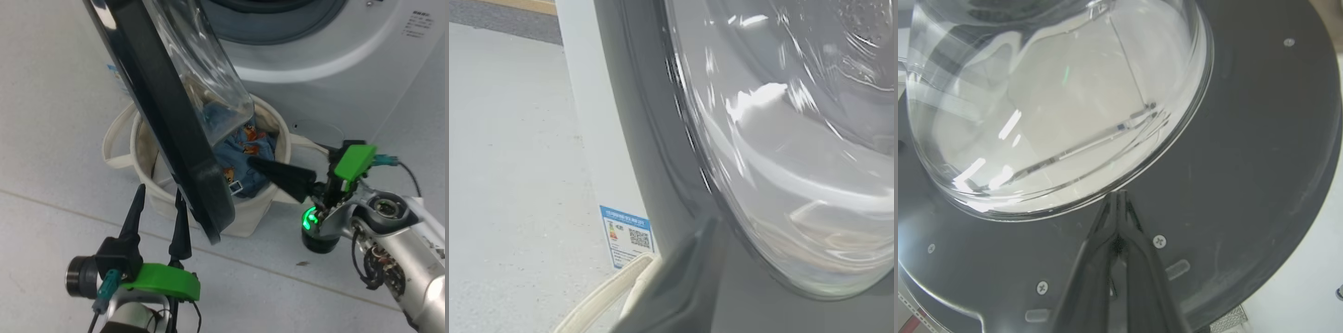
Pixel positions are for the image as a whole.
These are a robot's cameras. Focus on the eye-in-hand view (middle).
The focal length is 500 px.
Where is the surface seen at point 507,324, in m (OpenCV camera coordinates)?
(-0.199, 0.201, 0.718)

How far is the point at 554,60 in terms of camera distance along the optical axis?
1406 mm

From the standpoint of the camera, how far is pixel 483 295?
0.767 metres

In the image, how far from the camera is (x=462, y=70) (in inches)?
55.02

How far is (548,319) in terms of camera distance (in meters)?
0.711

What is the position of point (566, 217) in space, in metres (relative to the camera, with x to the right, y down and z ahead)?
(-0.159, 0.082, 0.888)

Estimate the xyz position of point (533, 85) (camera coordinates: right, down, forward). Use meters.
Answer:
(-0.301, -0.185, 1.299)

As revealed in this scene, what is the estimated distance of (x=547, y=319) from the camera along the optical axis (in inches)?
27.98

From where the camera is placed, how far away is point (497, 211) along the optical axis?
92.0 cm

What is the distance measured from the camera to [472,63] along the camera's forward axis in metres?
1.428

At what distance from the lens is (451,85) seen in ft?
4.359

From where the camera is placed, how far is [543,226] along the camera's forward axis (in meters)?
0.872
